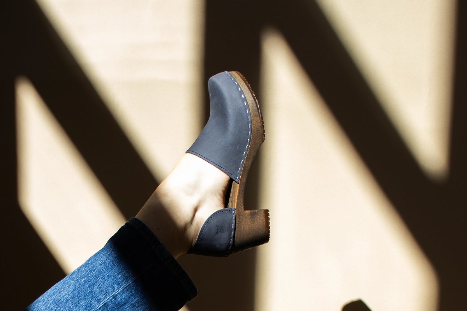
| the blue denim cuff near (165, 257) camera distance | 102.8 cm |
